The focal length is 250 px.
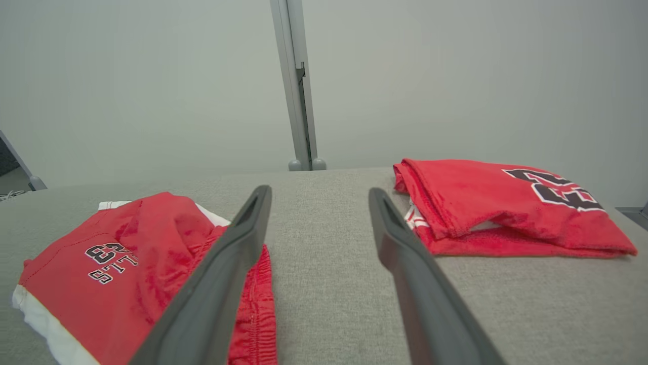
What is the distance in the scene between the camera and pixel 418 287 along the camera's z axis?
2.59 inches

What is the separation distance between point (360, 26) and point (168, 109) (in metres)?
0.543

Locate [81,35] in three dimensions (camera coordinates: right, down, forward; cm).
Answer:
(-60.4, -35.5, 58.9)

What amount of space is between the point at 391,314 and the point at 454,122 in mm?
580

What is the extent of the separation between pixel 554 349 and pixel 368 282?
0.446ft

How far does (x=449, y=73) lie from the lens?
0.574m

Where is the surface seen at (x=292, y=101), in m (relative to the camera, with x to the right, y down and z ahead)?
(-0.077, -0.198, 0.641)

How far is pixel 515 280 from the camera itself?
0.208 m

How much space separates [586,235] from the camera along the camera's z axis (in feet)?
0.729

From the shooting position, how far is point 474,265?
0.732ft

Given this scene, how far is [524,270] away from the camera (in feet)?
0.706

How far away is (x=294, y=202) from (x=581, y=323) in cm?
29.3

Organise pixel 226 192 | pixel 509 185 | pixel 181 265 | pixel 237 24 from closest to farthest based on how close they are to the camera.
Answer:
pixel 181 265
pixel 509 185
pixel 226 192
pixel 237 24

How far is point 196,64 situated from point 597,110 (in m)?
1.003

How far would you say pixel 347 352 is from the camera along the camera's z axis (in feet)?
0.563

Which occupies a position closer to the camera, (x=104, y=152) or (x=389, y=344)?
(x=389, y=344)

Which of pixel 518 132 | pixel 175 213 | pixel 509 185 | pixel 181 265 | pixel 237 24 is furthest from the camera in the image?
pixel 518 132

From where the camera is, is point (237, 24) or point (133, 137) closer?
point (237, 24)

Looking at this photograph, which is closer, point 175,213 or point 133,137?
point 175,213

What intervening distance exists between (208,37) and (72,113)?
1.670 ft

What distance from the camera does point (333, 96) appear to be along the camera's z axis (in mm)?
623

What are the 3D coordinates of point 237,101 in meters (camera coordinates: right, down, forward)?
(-0.222, -0.200, 0.648)

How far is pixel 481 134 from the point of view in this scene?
2.106 ft
